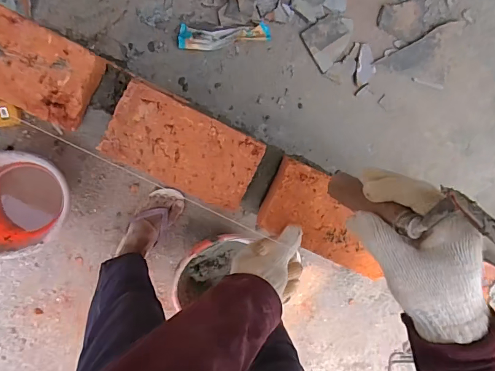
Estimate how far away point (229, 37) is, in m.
0.97
